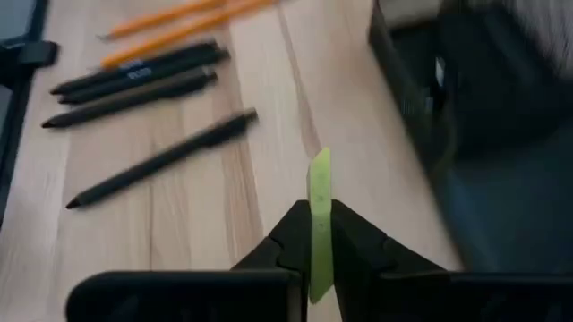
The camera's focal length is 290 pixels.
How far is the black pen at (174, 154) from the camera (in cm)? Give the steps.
Physical size ≈ 14.2 cm
Edges: (68, 203), (257, 116)
Size in pixels = sqrt((257 - 68)^2 + (203 - 116)^2) = 208 px
Depth = focal length * physical size / size in pixels = 290 * 14.2 / 208 = 19.8 cm
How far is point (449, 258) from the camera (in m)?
0.16
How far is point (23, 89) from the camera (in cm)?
25.2
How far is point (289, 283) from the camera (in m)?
0.04
